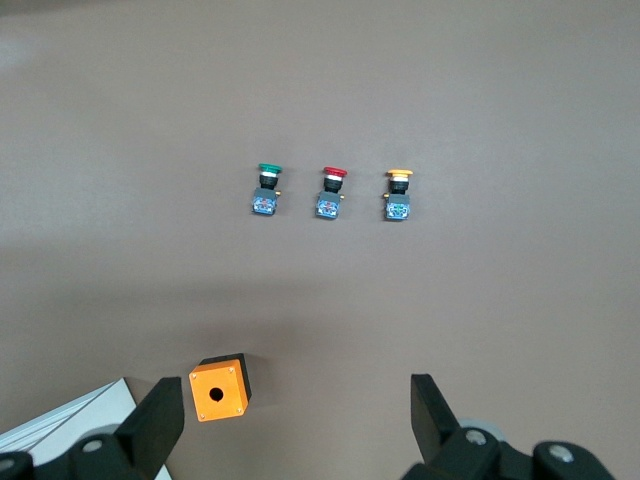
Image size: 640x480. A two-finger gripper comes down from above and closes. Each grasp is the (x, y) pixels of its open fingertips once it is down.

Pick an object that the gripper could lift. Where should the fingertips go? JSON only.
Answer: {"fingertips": [[379, 194], [413, 196]]}

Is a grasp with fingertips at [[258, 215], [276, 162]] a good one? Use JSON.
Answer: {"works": true}

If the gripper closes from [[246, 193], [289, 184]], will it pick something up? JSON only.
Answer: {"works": true}

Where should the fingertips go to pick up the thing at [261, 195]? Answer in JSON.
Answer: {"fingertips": [[252, 186], [286, 193]]}

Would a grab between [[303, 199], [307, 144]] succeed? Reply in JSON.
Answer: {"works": false, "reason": "misses"}

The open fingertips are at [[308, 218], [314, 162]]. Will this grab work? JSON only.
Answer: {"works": false, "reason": "slips"}

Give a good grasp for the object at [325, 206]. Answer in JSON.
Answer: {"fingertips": [[314, 189], [347, 196]]}

